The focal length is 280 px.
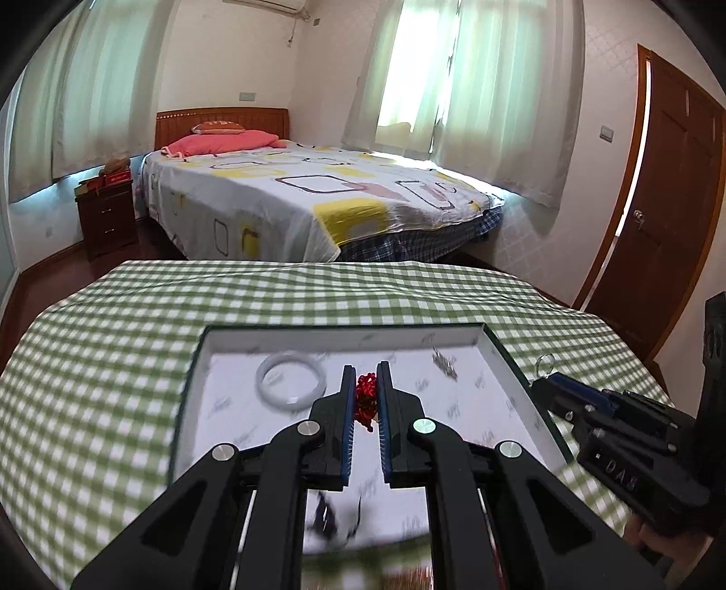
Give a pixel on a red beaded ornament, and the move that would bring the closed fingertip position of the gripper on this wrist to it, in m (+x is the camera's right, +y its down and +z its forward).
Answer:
(365, 400), offset (0.000, 0.008, -0.011)

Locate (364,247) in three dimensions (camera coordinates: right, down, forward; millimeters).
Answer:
(-7, -134, 652)

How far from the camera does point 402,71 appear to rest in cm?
144.0

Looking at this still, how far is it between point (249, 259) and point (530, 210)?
5.251 ft

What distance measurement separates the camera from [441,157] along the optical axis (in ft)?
5.25

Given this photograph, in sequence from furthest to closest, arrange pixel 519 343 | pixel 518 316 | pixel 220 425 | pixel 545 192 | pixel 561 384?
pixel 545 192
pixel 518 316
pixel 519 343
pixel 220 425
pixel 561 384

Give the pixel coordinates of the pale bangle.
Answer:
(291, 381)

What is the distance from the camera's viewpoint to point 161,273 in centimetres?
41.4

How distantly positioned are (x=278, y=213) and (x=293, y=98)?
255.5 centimetres

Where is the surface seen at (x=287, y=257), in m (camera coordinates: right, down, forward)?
(-0.172, -0.100, 0.580)

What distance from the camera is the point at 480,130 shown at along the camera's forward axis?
135.3cm

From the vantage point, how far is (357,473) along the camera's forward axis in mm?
195

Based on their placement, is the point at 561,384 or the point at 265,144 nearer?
the point at 561,384

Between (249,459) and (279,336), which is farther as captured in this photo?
(279,336)

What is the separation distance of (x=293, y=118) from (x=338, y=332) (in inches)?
112.30

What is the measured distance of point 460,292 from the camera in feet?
1.70

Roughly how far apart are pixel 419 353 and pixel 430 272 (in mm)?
260

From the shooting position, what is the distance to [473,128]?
4.496 ft

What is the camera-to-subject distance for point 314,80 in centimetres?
196.5
